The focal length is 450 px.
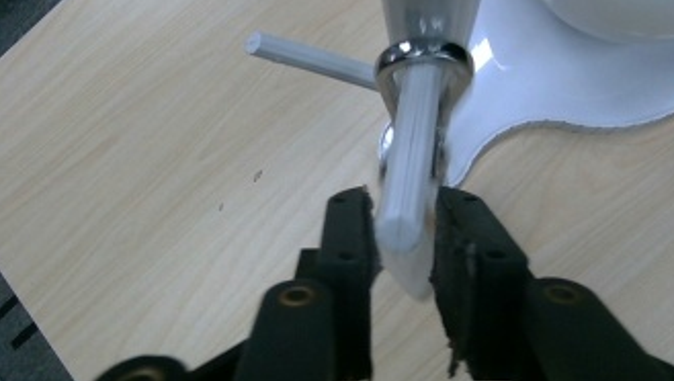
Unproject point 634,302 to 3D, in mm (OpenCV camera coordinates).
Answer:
(178, 67, 253)

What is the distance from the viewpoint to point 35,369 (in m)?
1.139

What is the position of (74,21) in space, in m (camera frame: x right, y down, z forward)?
(-0.199, -0.129, 0.351)

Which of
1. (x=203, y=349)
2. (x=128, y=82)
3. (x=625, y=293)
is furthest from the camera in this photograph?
(x=128, y=82)

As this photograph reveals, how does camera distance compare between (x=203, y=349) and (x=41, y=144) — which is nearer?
(x=203, y=349)

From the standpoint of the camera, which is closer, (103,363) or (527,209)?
(527,209)

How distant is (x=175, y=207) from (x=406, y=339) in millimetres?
182

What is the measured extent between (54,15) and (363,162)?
26.9cm

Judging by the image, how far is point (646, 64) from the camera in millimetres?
252

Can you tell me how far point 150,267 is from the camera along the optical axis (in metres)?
0.320

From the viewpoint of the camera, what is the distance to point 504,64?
26.8 cm

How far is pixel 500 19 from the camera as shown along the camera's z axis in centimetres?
27.2

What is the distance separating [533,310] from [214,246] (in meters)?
0.271

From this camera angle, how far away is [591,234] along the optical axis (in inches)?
10.30

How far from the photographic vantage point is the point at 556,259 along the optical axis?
0.265 m

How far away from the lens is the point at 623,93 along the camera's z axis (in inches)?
9.95

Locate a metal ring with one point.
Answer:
(425, 56)

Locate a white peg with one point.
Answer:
[414,150]

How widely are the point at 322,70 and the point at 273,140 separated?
0.574 ft
